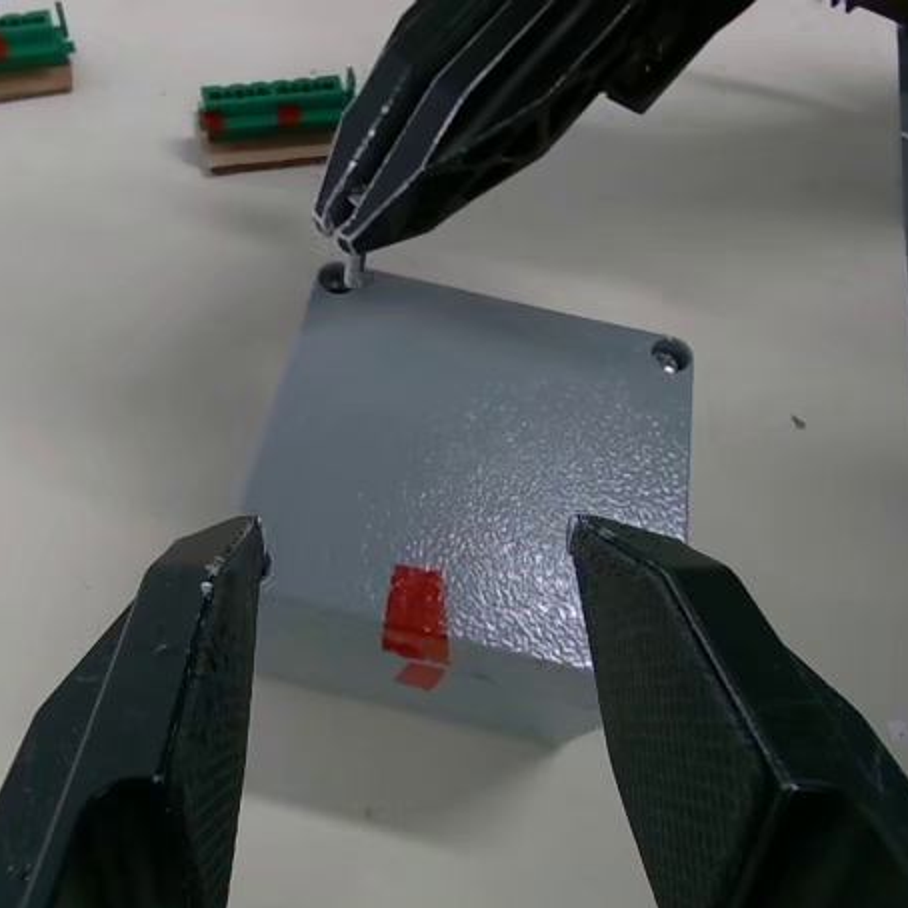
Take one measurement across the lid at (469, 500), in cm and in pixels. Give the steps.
Actual span ≈ 8.2 cm
Edges: (417, 713), (518, 305)
Span in pixels = sqrt((518 - 417)^2 + (713 - 305)^2) = 420 px
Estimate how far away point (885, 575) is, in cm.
19.5
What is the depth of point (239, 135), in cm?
23.5
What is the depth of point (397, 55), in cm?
12.6
